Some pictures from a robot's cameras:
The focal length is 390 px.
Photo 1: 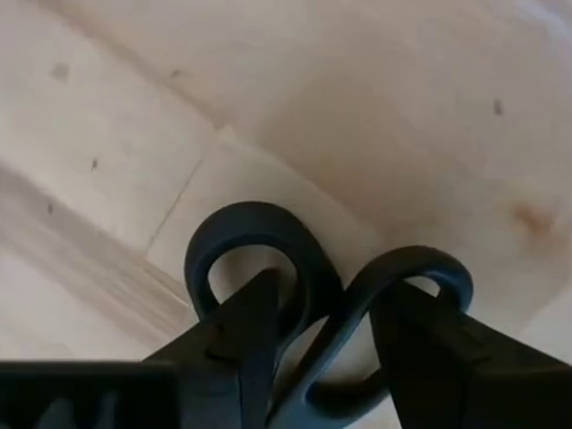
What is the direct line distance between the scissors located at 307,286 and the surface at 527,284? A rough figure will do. approximately 2in
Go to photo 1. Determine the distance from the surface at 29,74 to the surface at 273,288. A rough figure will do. approximately 3in
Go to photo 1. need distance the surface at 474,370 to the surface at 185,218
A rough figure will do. approximately 3in
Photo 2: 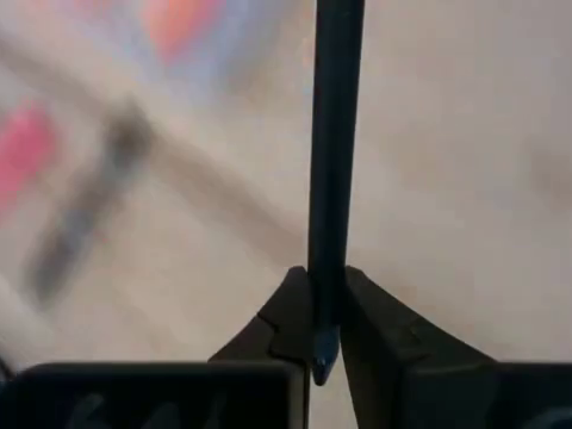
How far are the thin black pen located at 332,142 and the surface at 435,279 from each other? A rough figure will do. approximately 4in
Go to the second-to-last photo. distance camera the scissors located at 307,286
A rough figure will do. approximately 4in
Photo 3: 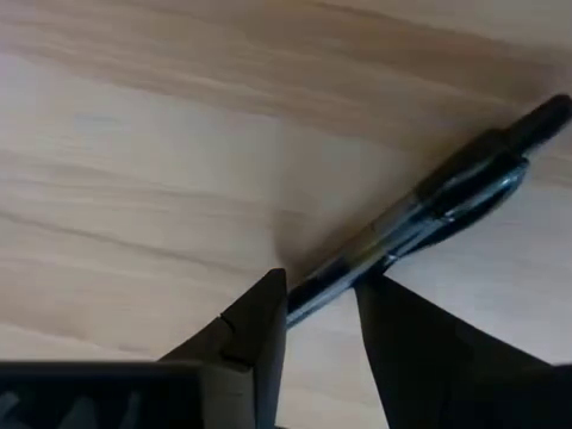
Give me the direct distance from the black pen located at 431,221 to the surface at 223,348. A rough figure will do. approximately 2in
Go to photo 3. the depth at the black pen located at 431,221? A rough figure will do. approximately 4in
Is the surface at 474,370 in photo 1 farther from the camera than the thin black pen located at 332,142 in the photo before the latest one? no
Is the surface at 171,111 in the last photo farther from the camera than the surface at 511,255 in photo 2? no
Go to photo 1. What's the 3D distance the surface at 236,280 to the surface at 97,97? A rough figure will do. approximately 2in
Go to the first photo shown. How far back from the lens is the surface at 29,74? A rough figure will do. approximately 3in
